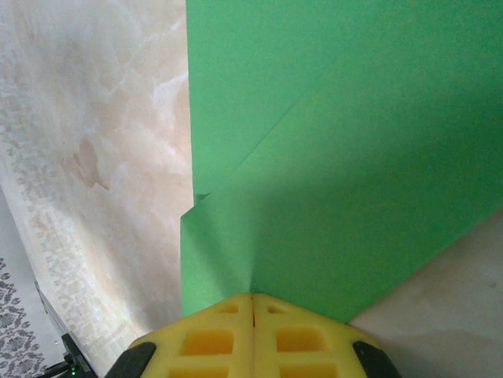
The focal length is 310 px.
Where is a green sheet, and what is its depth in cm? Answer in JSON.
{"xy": [380, 167], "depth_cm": 5.6}
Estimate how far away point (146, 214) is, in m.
0.130
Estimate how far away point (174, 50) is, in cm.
8.4
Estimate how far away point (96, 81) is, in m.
0.126
